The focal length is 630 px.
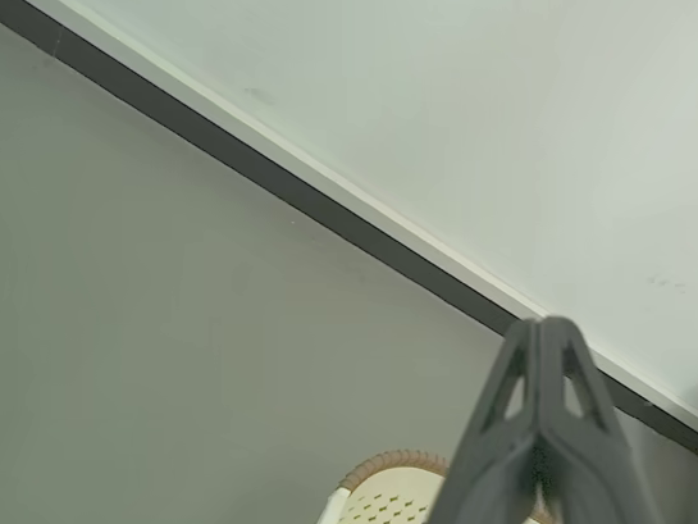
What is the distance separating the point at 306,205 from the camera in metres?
0.76

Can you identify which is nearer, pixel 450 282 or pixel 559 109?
pixel 559 109

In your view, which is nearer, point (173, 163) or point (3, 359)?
point (3, 359)

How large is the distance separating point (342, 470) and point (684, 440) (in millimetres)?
534

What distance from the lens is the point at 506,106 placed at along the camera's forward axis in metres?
0.61

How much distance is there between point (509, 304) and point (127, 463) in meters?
0.44

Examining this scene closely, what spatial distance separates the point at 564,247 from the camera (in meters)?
0.70

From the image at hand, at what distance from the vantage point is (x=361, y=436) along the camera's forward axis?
2.036ft

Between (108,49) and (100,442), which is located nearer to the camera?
(100,442)

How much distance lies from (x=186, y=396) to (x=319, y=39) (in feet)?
1.12

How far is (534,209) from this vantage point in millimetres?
675

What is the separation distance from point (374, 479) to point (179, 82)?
0.45m

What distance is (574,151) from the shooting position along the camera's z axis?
0.61 meters

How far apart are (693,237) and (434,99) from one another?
1.055ft

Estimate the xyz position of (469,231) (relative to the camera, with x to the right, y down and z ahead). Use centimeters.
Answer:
(13.7, -3.6, 72.1)

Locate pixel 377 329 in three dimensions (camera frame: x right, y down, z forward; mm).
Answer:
(32, 75, 709)

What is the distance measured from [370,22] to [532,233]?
0.920 ft

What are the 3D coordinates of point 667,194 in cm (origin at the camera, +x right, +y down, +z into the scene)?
(33.2, -7.4, 61.1)

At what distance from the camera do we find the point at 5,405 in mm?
511

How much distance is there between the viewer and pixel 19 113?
2.165 ft

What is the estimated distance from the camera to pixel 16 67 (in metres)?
0.69
